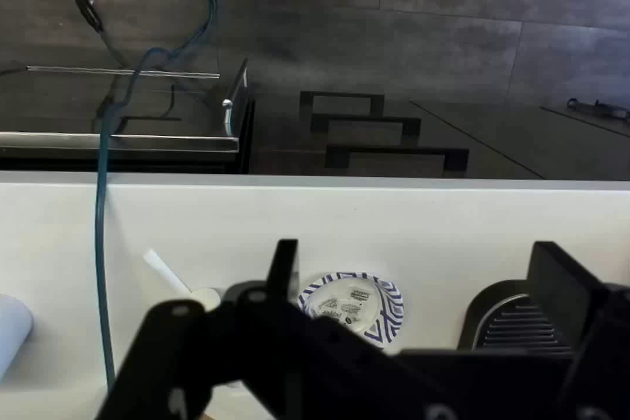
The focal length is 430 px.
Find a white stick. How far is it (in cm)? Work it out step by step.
Position in the image: (153, 258)
Edges: (146, 252), (188, 294)
Apparent size = √((188 − 146)² + (294 − 252)²) = 59 px
Actual size ≈ 7.4 cm
Depth = focal length × actual size ÷ apparent size = 430 × 7.4 ÷ 59 = 53.9 cm
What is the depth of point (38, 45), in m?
1.202
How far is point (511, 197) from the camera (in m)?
0.555
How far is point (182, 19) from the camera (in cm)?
121.4
